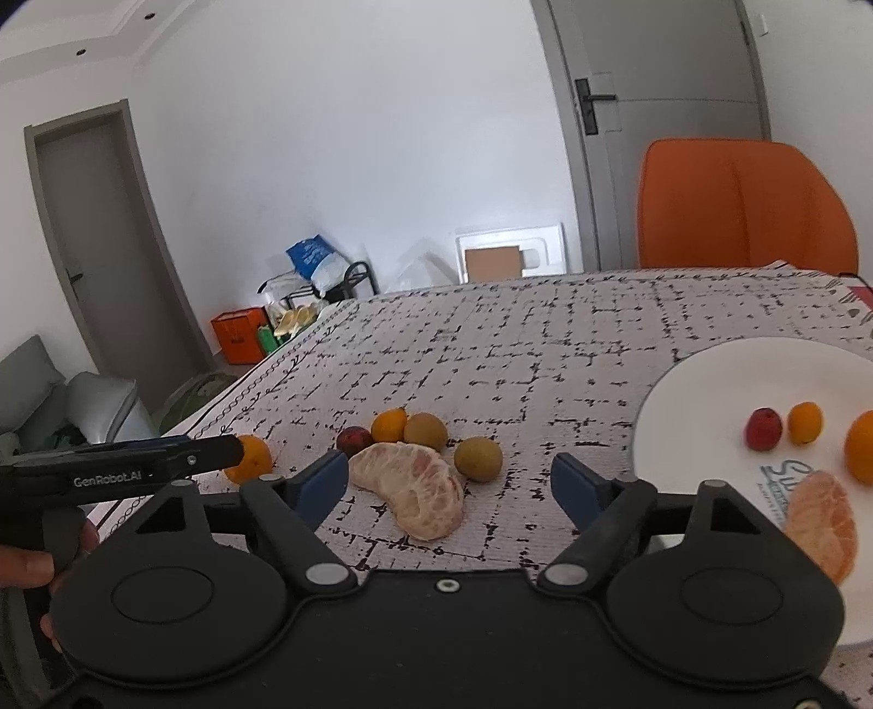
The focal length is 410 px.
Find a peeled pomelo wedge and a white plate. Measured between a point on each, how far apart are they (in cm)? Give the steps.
Peeled pomelo wedge: pixel (419, 486), depth: about 21.5 cm
White plate: pixel (692, 419), depth: about 19.5 cm
Offset in the image plane: about 15.5 cm
Depth offset = 21.5 - 19.5 = 2.0 cm
Total distance = sqrt(offset in the image plane^2 + depth offset^2) = sqrt(15.5^2 + 2.0^2) = 15.6 cm
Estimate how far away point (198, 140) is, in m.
1.81
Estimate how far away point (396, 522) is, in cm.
20.8
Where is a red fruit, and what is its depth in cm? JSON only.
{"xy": [765, 424], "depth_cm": 17.0}
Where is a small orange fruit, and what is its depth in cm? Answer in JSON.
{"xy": [256, 463], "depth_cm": 25.8}
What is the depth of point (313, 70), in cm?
148.3
